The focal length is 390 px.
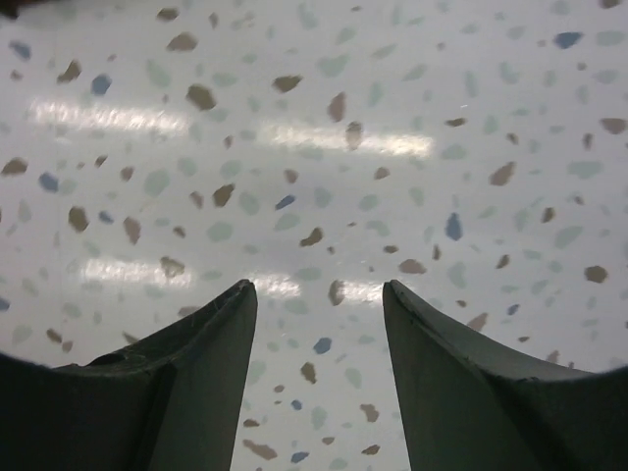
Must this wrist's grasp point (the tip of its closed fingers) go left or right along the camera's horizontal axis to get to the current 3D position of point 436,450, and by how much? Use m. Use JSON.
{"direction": "right", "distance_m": 0.026}

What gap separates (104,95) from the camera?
10.71 inches

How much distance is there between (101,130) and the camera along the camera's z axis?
0.906 feet

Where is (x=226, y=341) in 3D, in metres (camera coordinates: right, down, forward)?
(-0.026, 0.028, 0.106)

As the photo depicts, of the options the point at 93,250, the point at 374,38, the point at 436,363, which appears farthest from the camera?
the point at 93,250

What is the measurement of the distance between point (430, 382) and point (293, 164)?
220mm

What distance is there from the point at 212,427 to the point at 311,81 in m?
0.241

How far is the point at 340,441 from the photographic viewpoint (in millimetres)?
326

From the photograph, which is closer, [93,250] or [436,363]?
[436,363]

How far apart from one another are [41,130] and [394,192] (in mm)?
261

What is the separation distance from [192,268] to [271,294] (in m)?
0.064

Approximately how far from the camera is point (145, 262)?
0.294 meters

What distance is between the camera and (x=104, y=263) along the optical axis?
0.294 metres

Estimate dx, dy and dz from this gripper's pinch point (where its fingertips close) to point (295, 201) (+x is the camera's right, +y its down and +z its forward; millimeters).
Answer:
(-18, -48, 140)

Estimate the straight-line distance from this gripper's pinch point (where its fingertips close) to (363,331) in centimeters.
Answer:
17.2

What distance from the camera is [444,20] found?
0.883 feet

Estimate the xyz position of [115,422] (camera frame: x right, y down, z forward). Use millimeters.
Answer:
(-29, 26, 54)

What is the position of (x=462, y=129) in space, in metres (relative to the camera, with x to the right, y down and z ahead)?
(0.104, -0.083, 0.283)

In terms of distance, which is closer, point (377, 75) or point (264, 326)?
point (377, 75)

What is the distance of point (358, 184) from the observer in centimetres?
28.8

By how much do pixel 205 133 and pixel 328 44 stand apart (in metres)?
0.108

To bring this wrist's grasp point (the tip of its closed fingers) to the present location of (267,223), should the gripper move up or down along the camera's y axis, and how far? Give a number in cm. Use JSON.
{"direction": "up", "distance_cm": 3.2}

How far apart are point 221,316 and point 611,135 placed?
32.1cm

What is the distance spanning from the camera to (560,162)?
0.948 ft

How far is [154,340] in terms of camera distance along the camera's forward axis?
0.285 ft

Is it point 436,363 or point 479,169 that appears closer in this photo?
point 436,363

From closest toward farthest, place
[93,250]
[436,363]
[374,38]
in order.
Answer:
[436,363]
[374,38]
[93,250]
